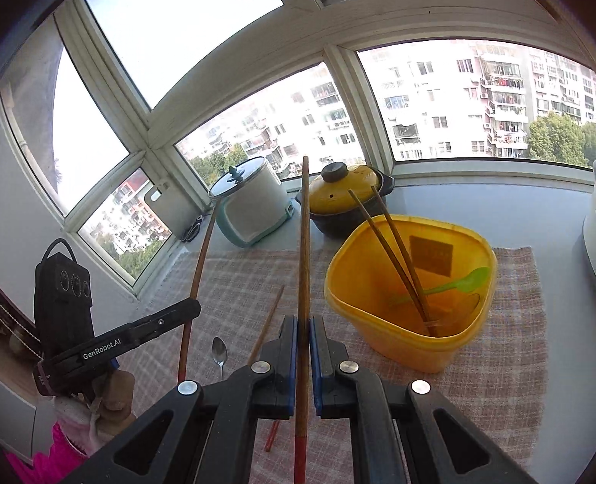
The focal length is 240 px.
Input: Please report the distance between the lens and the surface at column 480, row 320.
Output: roughly 11.7 centimeters
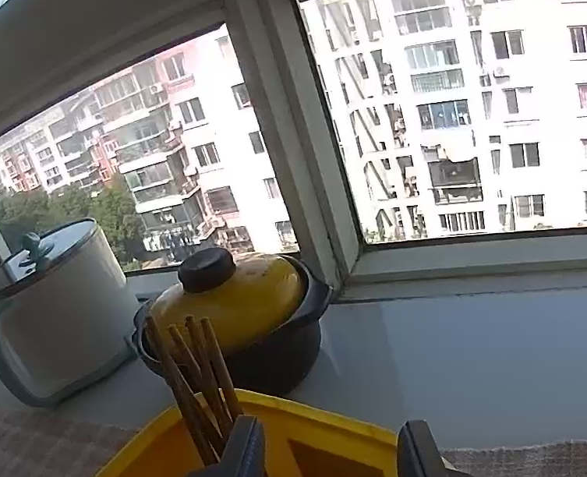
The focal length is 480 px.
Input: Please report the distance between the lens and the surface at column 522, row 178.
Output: roughly 44.6 centimeters
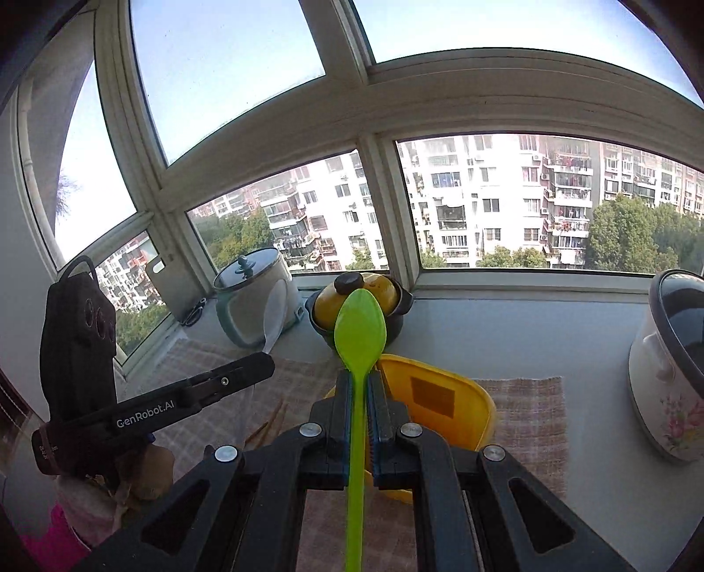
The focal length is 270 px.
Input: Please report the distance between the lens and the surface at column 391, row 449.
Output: roughly 7.2 centimeters
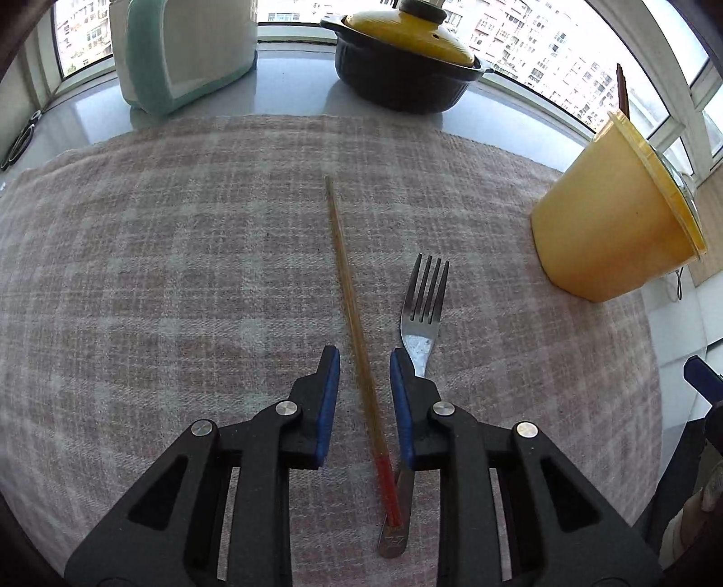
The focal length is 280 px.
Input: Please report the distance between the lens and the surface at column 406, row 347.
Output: roughly 14.8 centimeters
